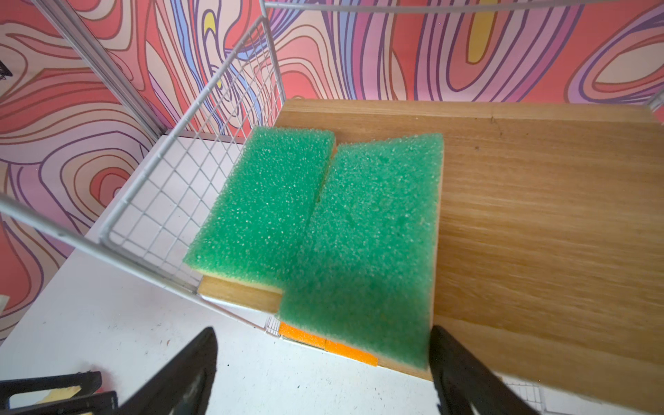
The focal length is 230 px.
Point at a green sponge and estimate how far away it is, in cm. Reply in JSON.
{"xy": [247, 241], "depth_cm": 14.0}
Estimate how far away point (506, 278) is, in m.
0.127
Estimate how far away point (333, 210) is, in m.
0.141
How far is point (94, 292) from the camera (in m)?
0.431
